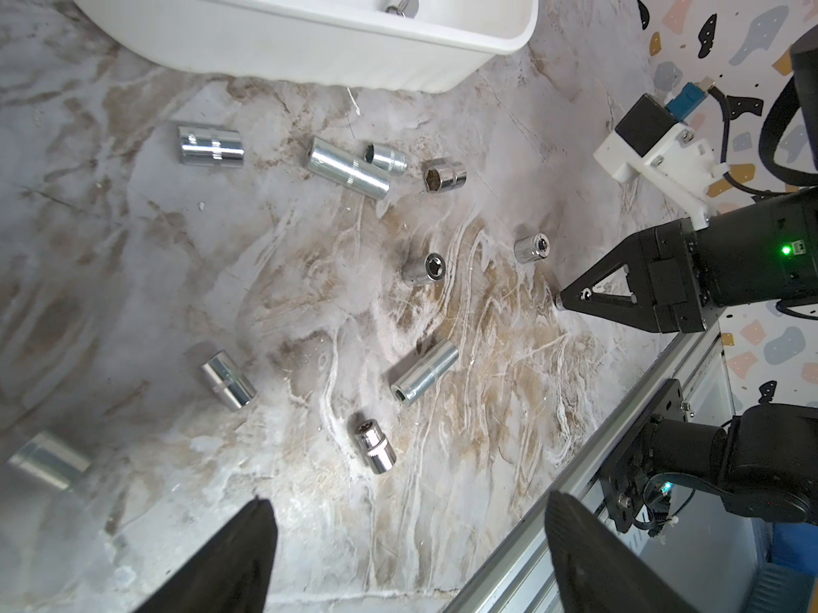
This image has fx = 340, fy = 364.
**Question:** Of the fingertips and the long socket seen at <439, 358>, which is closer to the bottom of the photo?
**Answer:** The fingertips.

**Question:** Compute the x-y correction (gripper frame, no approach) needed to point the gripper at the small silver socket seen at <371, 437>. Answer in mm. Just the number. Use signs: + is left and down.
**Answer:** (+23, +54)

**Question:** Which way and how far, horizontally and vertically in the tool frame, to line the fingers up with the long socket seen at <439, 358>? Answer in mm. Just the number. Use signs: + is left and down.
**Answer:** (-17, +32)

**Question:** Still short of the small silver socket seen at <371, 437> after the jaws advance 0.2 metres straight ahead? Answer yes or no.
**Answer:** No.

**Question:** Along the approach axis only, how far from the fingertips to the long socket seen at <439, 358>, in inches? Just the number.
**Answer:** 4.8

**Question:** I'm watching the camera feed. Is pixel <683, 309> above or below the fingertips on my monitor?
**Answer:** Above.

